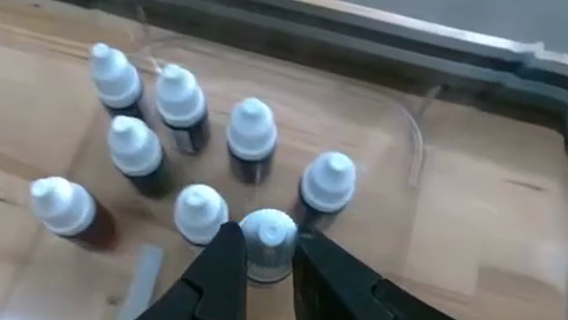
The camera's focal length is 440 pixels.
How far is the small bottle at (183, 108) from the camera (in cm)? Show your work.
Physical size: about 1.8 cm
Endpoints: (162, 119), (204, 98)
Size in the image = sqrt((204 - 162)^2 + (119 - 98)^2) = 47 px
Distance = focal length * physical size / size in the image = 440 * 1.8 / 47 = 16.9 cm
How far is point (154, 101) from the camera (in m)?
0.200
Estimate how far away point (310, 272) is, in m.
0.081
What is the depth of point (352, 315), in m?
0.063
